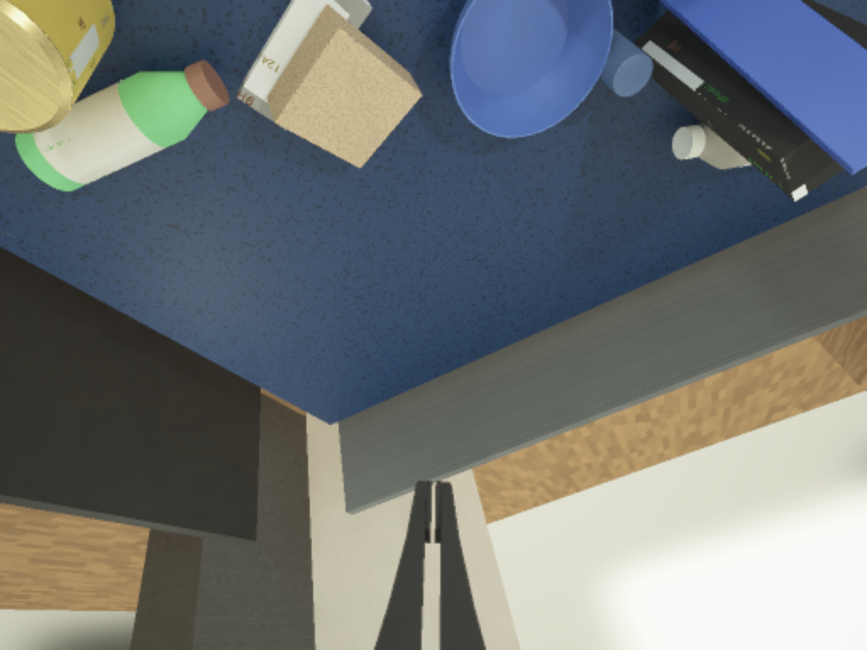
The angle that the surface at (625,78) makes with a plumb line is 89 deg.
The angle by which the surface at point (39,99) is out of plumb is 90 deg.
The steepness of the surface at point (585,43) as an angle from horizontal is 66 deg.
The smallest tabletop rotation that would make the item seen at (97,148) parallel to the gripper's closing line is 19 deg.
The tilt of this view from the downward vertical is 52 deg.
